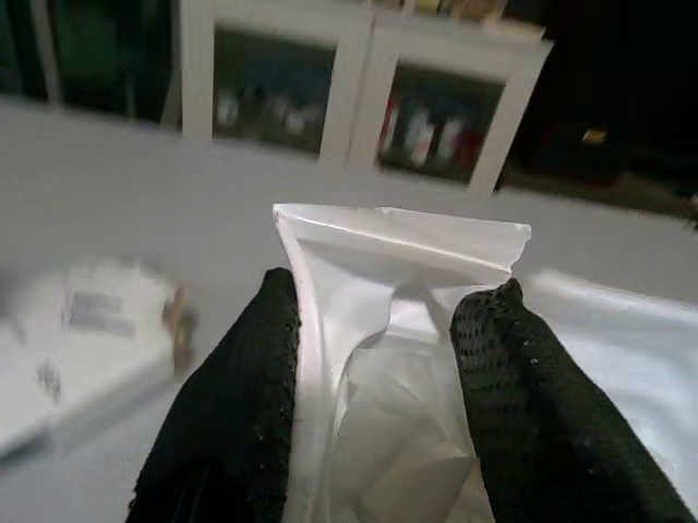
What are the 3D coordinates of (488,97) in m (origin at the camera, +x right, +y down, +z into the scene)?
(0.291, -0.341, 0.911)

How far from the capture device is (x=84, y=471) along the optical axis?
0.198m

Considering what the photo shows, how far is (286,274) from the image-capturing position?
0.290 feet

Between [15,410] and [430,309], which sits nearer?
[430,309]

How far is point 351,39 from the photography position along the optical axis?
83.9cm

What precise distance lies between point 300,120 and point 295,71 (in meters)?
0.098

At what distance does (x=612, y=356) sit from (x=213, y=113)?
933mm

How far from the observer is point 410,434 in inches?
3.74

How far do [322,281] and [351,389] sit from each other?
2.5cm

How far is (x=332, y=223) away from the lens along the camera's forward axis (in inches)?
3.66

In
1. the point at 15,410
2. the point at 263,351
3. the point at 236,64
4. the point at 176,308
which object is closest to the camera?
the point at 263,351

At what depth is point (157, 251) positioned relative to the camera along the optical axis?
1.124 feet

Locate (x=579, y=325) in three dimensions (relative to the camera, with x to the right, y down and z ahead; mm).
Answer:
(54, 15, 103)

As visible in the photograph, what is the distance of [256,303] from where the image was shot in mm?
76

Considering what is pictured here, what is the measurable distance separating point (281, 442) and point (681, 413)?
0.314ft

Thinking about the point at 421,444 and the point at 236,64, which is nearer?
the point at 421,444

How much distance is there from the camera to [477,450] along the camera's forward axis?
8.0 cm
